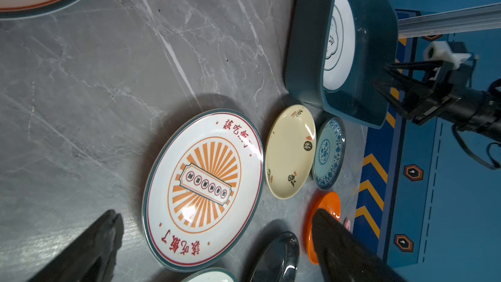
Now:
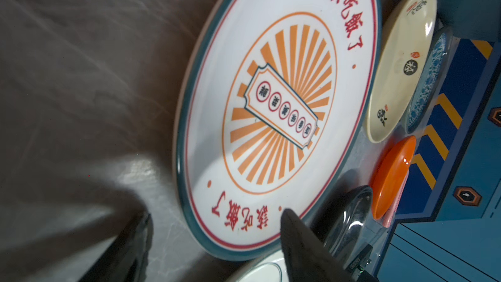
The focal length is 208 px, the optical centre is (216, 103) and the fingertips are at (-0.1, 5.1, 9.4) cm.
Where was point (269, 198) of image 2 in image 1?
[200, 236]
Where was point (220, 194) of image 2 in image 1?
[167, 231]
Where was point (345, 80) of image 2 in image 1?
[246, 162]
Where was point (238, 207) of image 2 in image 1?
[178, 240]
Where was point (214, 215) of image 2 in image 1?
[162, 242]
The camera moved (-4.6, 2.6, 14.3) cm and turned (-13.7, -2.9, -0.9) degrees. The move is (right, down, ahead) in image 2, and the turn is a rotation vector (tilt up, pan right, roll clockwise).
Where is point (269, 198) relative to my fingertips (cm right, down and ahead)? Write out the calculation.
In image 1: (200, 236)
Lens distortion: small
Without the rotation = (200, 236) rotated by (13.7, 2.9, 0.9) degrees = (210, 174)
Parallax in x = 210 - 269 = -59 px
Pixels from centre = 210 - 216 = -6 px
Depth = (focal length * move right - pixels from centre * move ahead) / parallax = (208 * (-4.6) - (-6) * 14.3) / (-59) = (-956.8 - (-85.8)) / (-59) = -871 / (-59) = 14.8 cm
Right of the camera: about 3.8 cm
Down from the camera: about 6.3 cm
Offset = (right, down, depth) - fingertips = (3.8, 6.3, 14.8) - (-0.1, 5.1, 9.4) = (3.9, 1.2, 5.4) cm
If I closed now, would that point be between the fingertips? no
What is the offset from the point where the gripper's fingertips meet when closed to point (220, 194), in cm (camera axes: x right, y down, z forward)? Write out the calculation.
In image 1: (167, 231)
Lens distortion: small
Without the rotation = (167, 231) rotated by (13.7, 2.9, 0.9) degrees = (181, 169)
Parallax in x = 181 - 220 = -39 px
Pixels from centre = 181 - 216 = -35 px
Depth = (focal length * move right - pixels from centre * move ahead) / parallax = (208 * (-4.6) - (-35) * 14.3) / (-39) = (-956.8 - (-500.5)) / (-39) = -456.3 / (-39) = 11.7 cm
Right of the camera: about 0.2 cm
Down from the camera: about 4.8 cm
Offset = (right, down, depth) - fingertips = (0.2, 4.8, 11.7) - (-0.1, 5.1, 9.4) = (0.3, -0.3, 2.3) cm
If I closed now, would that point be between the fingertips? no
